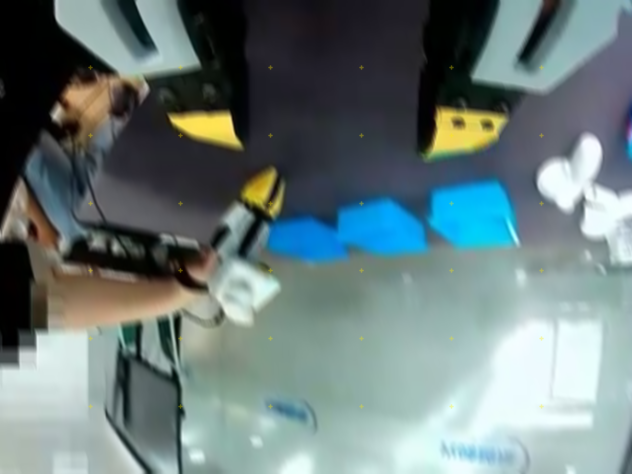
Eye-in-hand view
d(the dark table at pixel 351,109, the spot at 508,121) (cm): 15.6
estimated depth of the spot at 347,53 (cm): 20.7
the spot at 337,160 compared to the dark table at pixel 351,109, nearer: dark table at pixel 351,109
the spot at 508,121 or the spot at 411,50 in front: spot at 411,50
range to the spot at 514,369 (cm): 53.6
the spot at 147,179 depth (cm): 43.4
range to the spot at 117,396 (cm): 99.7
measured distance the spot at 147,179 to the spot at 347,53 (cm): 37.4
